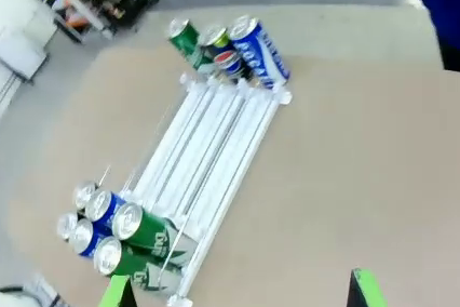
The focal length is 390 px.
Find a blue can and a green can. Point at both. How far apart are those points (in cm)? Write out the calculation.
Blue can: at (251, 39), depth ≈ 58.5 cm
Green can: at (183, 35), depth ≈ 67.4 cm
Gap in the image plane ≈ 12.7 cm
Depth gap = 67.4 - 58.5 = 8.9 cm
Total distance = √(gap in the image plane² + depth gap²) = √(12.7² + 8.9²) = 15.5 cm
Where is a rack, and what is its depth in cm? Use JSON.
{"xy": [188, 183], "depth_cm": 65.7}
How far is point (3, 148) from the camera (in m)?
3.27
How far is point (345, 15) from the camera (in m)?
1.97
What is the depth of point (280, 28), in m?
2.15
